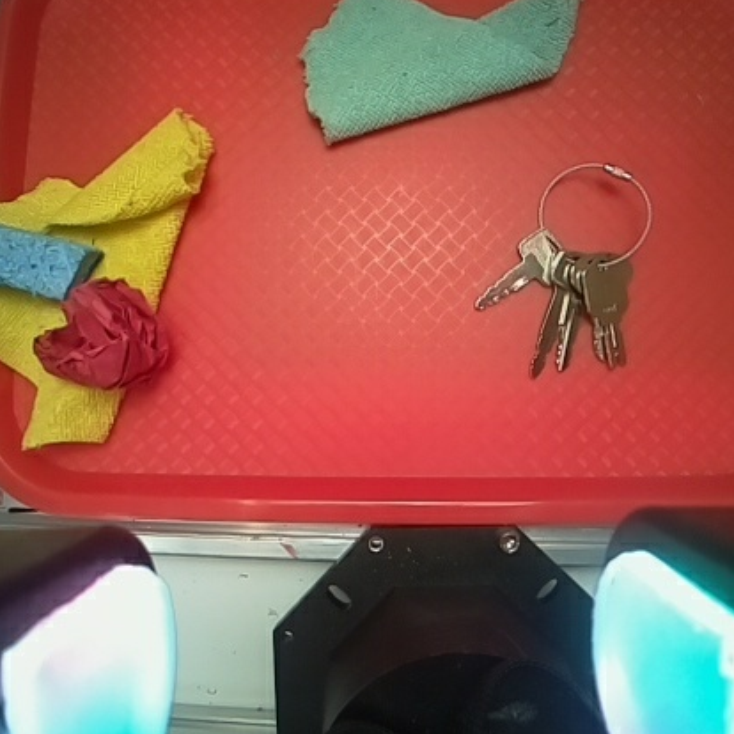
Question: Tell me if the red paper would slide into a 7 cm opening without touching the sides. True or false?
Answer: true

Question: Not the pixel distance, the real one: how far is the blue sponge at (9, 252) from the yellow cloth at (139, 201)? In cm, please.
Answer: 6.2 cm

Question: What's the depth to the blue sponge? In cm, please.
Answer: 25.4 cm

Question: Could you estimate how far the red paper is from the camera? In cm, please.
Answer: 23.8 cm

